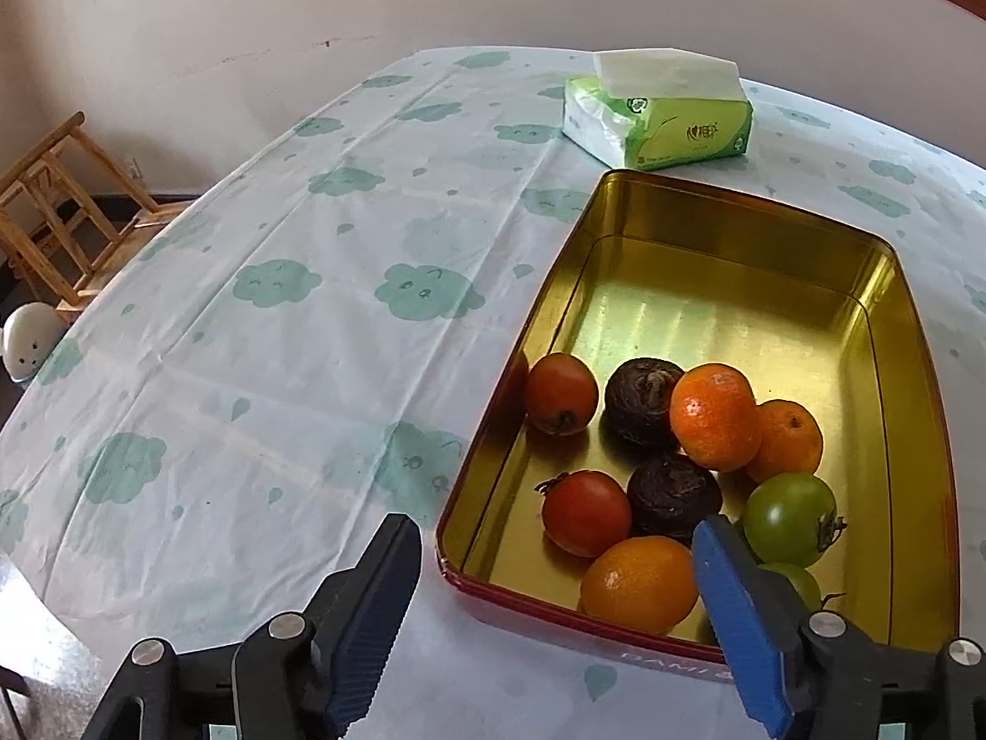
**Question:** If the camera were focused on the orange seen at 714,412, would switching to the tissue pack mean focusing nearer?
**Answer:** no

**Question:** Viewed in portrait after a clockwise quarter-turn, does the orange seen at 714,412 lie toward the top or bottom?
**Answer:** bottom

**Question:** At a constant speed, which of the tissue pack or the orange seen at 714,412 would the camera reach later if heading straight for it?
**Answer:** the tissue pack

